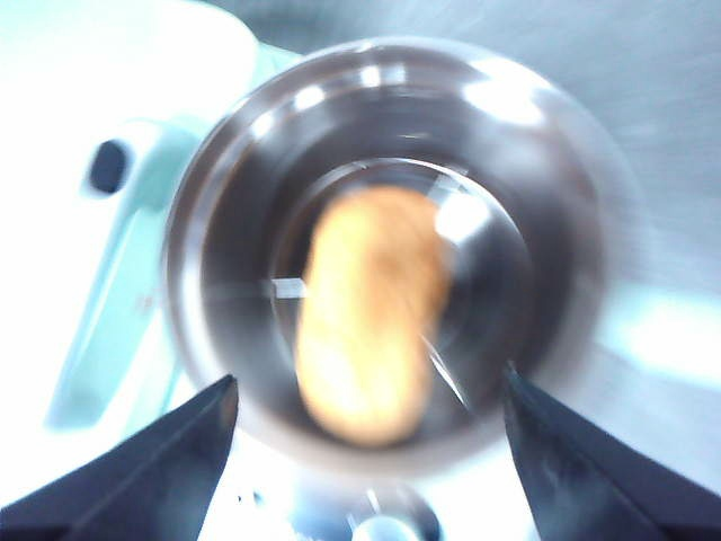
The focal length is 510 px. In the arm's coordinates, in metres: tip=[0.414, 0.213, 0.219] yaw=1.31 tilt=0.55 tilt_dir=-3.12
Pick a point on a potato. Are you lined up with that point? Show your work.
Potato: at (376, 278)
Going straight down, the gripper lands at: (396, 378)
Offset right in the picture ≈ -0.006 m
Offset up in the picture ≈ 0.034 m
Picture right, in the arm's axes = (cos(yaw), sin(yaw)) = (cos(1.31), sin(1.31)) = (0.258, 0.966)
Picture up, in the arm's axes = (-sin(yaw), cos(yaw)) = (-0.966, 0.258)
Move = offset right × picture right + offset up × picture up = -0.006 × (0.258, 0.966) + 0.034 × (-0.966, 0.258) = (-0.034, 0.003) m
New position = tip + move = (0.414, 0.213) + (-0.034, 0.003) = (0.380, 0.216) m
Distance to move = √((-0.034)² + 0.003²) = 0.034 m
Lined up (within 0.02 m)? 0.034 ≥ 0.02, so no
